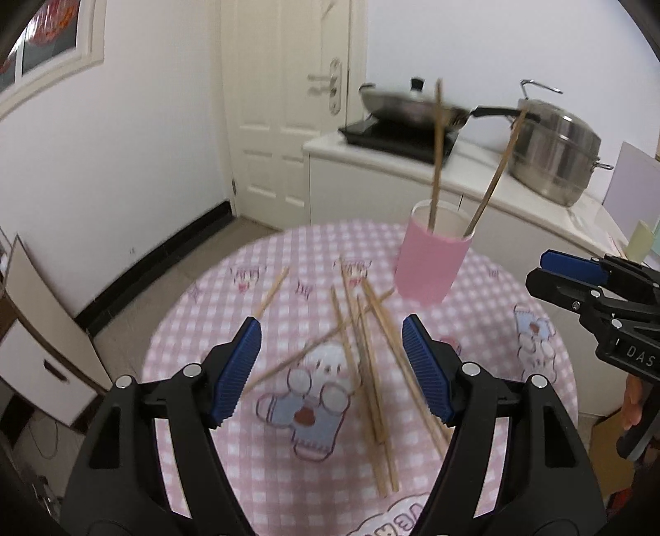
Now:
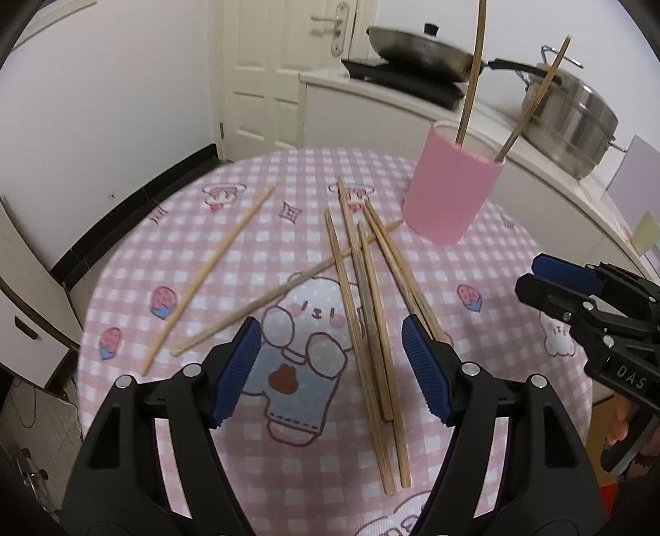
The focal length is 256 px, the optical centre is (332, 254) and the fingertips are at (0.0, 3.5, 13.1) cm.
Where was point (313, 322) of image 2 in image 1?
[325, 375]
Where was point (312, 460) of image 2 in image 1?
[326, 471]
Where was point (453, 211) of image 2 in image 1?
[435, 277]
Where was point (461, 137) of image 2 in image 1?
[433, 220]
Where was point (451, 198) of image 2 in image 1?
[430, 270]
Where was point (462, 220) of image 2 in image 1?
[443, 284]
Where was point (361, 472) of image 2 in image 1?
[361, 479]
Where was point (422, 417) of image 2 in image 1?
[407, 439]
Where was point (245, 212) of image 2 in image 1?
[268, 291]
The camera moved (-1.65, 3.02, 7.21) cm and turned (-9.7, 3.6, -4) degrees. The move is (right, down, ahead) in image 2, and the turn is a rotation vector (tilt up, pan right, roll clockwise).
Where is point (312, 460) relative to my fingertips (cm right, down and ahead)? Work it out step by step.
In image 1: (326, 471)
Lens distortion: too large to triangulate
Estimated depth ≈ 12.3 cm
Right of the camera ≈ -1.3 cm
Down from the camera ≈ 13.2 cm
From the fingertips = (right, down, depth) − fingertips = (-1.3, 13.2, 12.3) − (0.0, 3.5, 13.1) = (-1.3, 9.7, -0.8) cm
Would the fingertips close on that exact spot? no
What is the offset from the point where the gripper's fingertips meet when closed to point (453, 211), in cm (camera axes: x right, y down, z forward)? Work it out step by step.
In image 1: (435, 277)
Lens distortion: too large to triangulate
Estimated depth ≈ 22.8 cm
Right of the camera ≈ 11.8 cm
Down from the camera ≈ -4.2 cm
From the fingertips = (right, down, depth) − fingertips = (11.8, -4.2, 22.8) − (0.0, 3.5, 13.1) = (11.8, -7.7, 9.7) cm
Would the fingertips close on that exact spot? no
